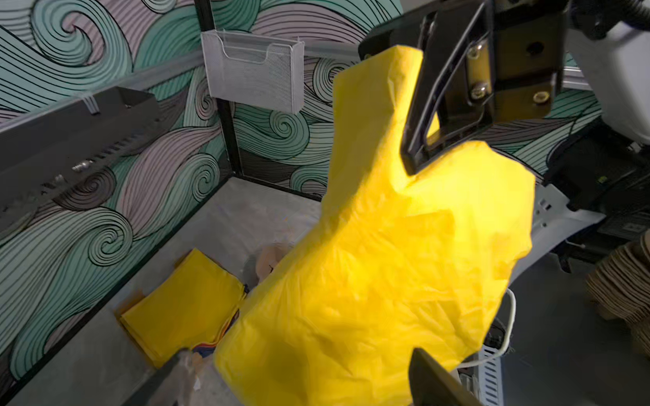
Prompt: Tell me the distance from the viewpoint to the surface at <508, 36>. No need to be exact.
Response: about 16cm

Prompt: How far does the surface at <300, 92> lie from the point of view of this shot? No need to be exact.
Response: about 70cm

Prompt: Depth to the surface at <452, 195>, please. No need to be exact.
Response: about 14cm

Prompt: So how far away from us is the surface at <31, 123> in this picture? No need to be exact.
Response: about 40cm

